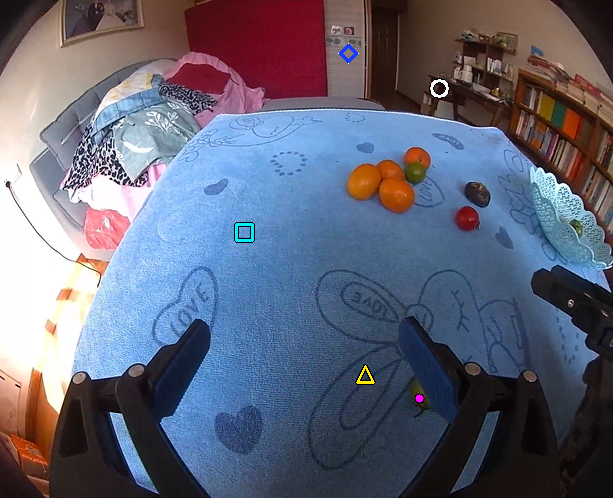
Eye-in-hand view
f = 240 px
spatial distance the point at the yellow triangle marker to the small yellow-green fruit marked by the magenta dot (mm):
45
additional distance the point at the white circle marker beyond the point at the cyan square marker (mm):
1634
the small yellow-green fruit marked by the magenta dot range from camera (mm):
125
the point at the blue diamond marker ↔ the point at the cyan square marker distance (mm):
3457
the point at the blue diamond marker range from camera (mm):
2306
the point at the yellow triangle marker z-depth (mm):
147
